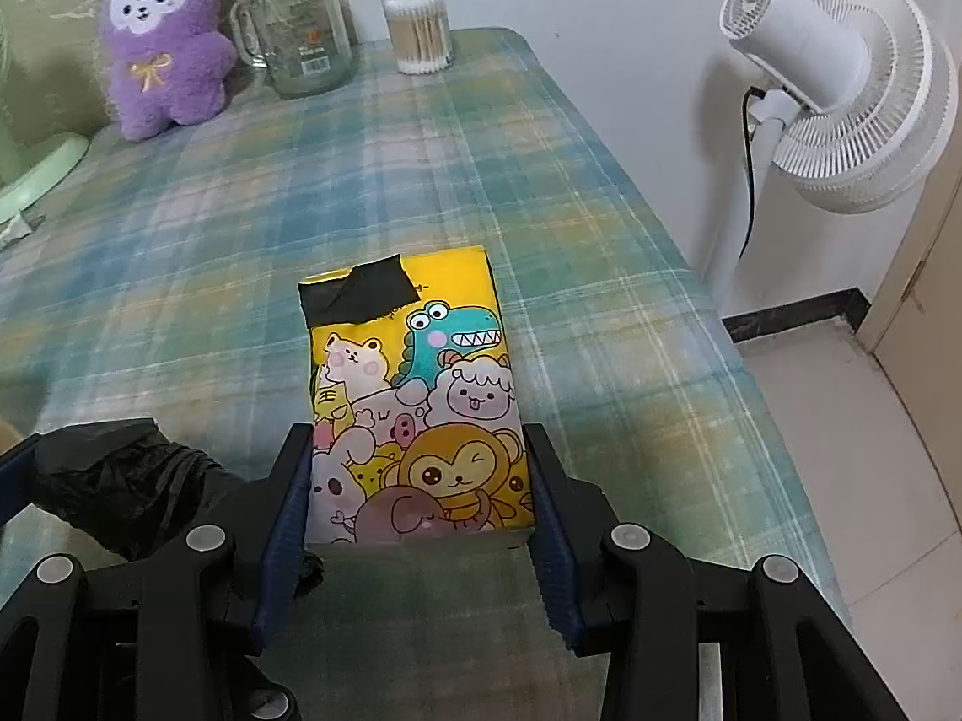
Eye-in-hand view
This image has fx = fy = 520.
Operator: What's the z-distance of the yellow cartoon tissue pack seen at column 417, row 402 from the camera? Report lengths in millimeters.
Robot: Around 111mm.
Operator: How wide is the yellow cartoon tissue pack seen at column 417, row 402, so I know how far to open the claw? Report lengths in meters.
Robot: Around 0.046m.
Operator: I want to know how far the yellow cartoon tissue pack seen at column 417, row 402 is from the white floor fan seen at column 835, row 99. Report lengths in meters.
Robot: Around 0.560m.
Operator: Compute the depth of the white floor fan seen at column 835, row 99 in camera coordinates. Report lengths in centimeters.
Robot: Around 37.4cm.
